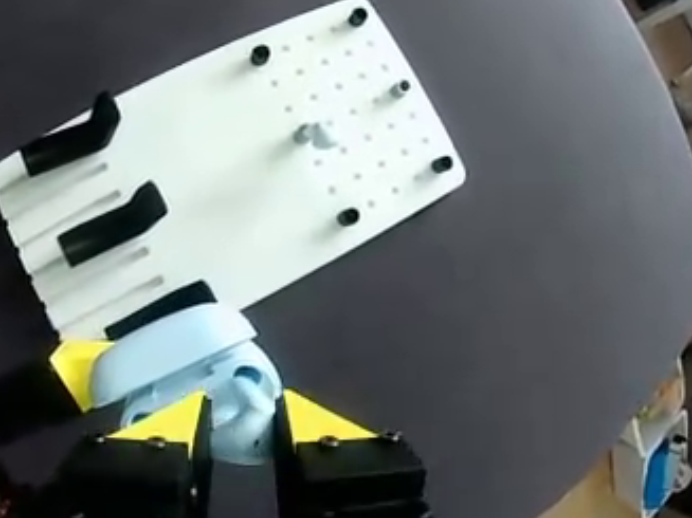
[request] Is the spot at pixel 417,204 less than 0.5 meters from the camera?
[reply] Yep.
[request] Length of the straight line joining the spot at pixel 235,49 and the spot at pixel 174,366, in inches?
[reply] 9.3 inches.
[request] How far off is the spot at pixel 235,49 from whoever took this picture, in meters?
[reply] 0.267 meters.
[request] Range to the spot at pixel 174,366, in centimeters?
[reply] 10.2 centimeters.
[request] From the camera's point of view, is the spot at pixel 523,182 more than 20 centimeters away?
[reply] Yep.
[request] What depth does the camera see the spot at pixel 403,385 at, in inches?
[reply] 12.2 inches.
